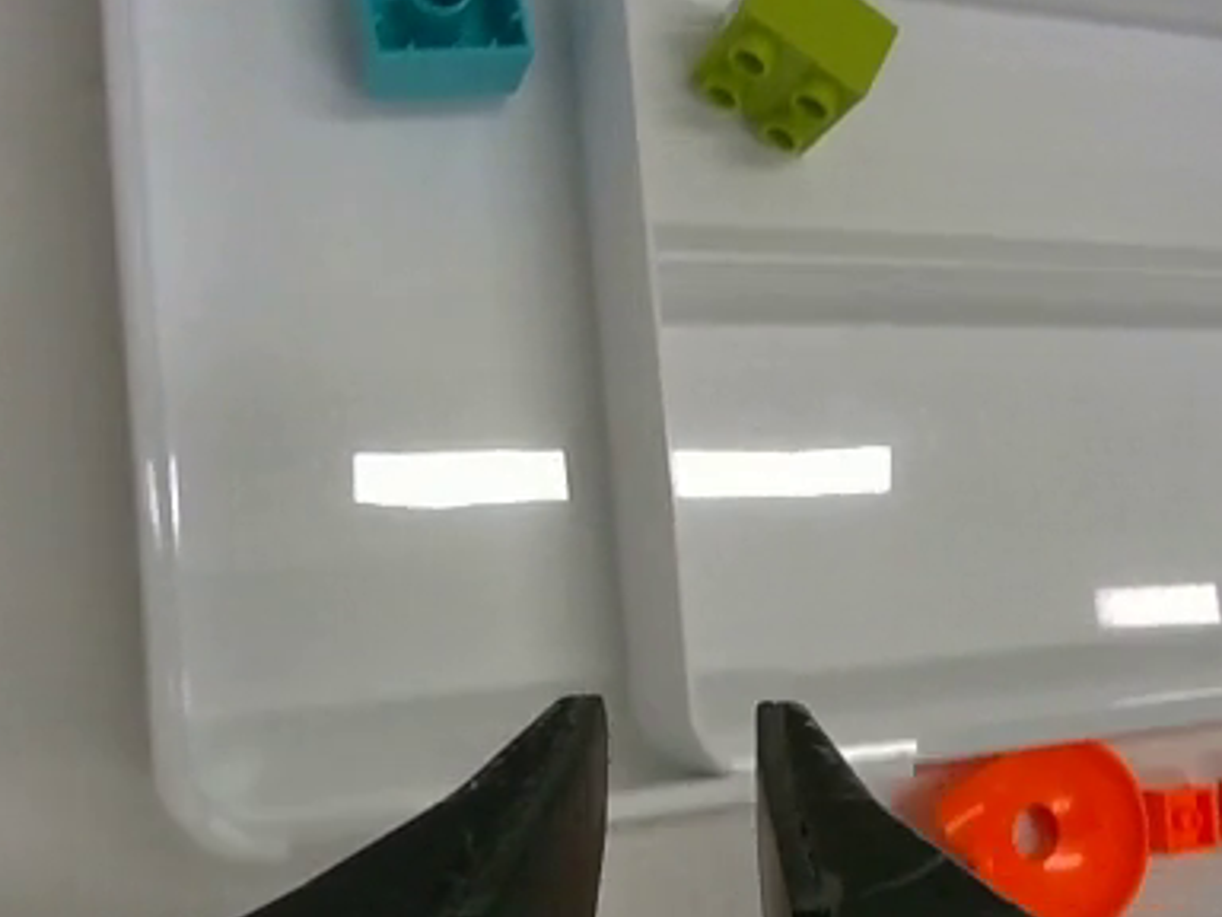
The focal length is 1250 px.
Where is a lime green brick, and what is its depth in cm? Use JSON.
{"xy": [797, 55], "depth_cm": 25.3}
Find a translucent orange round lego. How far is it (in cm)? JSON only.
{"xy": [1045, 826], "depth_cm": 29.0}
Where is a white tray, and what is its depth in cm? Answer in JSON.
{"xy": [1201, 332], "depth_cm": 32.5}
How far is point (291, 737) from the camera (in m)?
0.240
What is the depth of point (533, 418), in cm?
26.1
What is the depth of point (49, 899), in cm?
22.5
